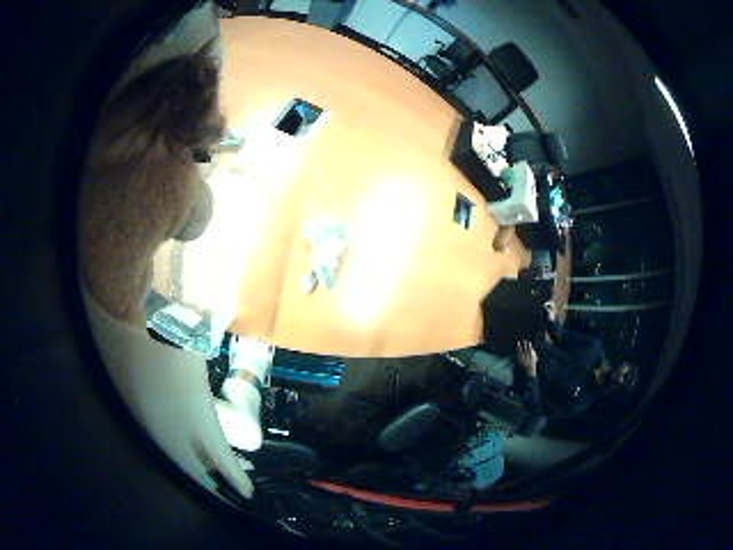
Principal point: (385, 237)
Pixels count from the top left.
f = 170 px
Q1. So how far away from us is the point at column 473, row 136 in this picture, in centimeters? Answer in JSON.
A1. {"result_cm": 67.4}

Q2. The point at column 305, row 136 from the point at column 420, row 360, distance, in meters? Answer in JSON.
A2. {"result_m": 1.982}

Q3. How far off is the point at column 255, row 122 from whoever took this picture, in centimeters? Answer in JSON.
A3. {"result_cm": 40.1}

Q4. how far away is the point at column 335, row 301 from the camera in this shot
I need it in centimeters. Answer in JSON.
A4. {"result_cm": 46.8}

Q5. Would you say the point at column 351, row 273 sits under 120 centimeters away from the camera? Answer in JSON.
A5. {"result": true}

